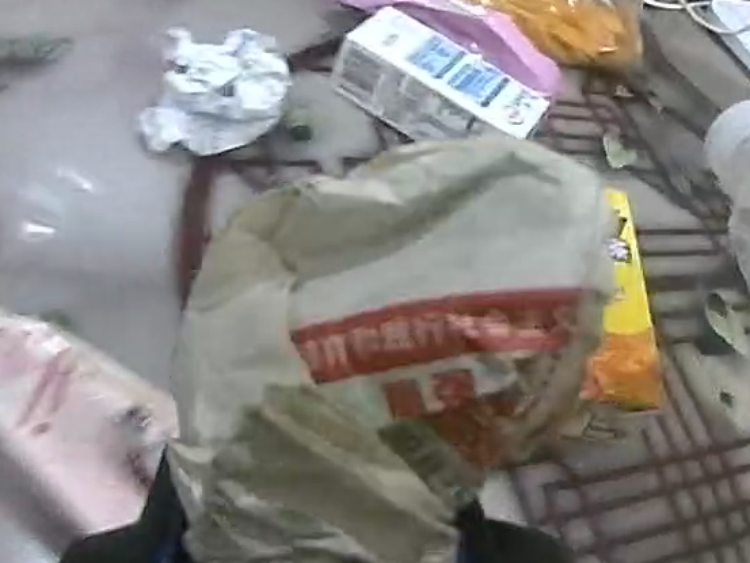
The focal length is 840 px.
Would the left arm have the shorter reach to the crumpled foil ball, if arms stood at the photo's left and right edges?
=> yes
The crumpled foil ball sits toward which compass direction, east or west, if this photo was taken with the camera level and looking north?
=> west
